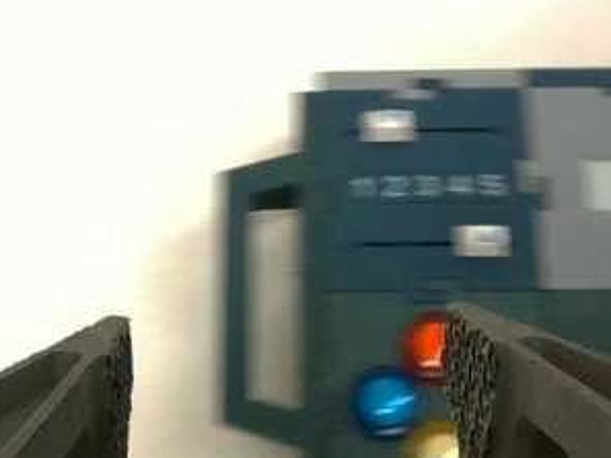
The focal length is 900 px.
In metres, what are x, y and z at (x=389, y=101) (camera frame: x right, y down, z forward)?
(0.040, -0.061, 0.430)

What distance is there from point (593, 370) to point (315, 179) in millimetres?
310

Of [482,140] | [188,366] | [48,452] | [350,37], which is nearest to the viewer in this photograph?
[48,452]

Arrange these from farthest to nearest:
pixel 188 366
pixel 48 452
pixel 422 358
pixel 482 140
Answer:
pixel 188 366
pixel 482 140
pixel 422 358
pixel 48 452

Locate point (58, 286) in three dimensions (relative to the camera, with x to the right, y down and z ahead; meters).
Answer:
(-0.138, 0.032, 0.490)

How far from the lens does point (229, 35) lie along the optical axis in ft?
1.757

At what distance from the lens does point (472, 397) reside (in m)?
0.137

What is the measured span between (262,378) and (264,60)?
189mm

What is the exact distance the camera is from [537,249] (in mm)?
413

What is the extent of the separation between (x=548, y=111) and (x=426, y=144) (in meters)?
0.060

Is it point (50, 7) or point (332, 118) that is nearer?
point (332, 118)

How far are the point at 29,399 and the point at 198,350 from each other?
383 mm

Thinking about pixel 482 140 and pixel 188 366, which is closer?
pixel 482 140

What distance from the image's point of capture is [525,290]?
40.8 centimetres

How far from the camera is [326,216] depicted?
0.414 meters

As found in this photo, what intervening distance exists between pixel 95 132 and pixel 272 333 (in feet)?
0.517

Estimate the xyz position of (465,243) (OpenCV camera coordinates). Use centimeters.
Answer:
(7.0, 0.6, 40.4)

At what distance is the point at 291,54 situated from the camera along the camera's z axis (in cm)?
53.3

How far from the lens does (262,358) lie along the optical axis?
1.584 ft

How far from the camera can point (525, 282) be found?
40.8 cm

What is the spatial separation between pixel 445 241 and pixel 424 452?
95mm

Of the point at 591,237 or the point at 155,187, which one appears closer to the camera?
the point at 591,237

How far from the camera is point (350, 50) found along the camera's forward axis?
535mm
